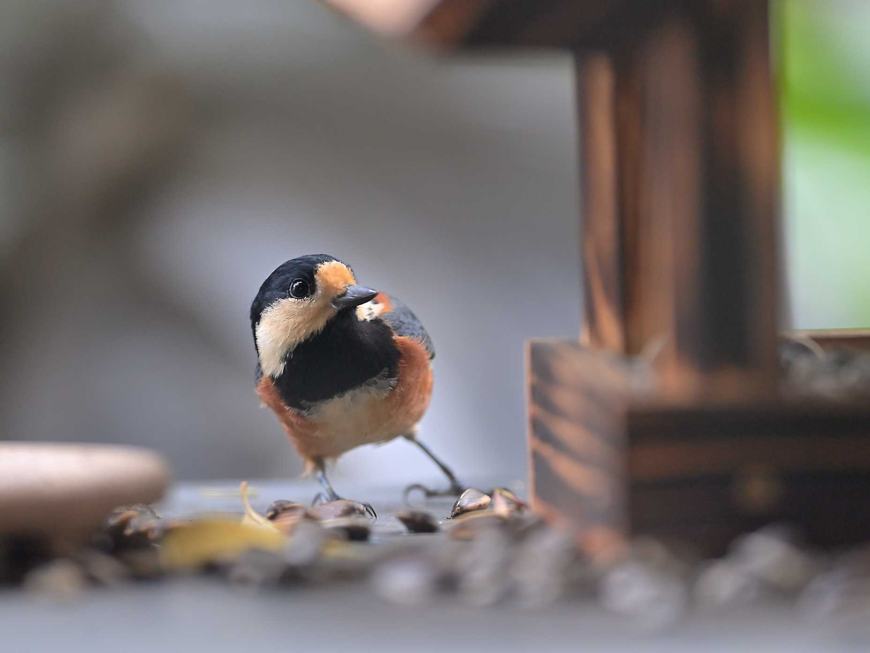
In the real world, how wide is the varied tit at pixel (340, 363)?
About 5.2 cm.
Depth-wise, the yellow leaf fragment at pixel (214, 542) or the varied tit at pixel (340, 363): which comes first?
The yellow leaf fragment.
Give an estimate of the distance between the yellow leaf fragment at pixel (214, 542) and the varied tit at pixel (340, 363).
About 14.6 cm.
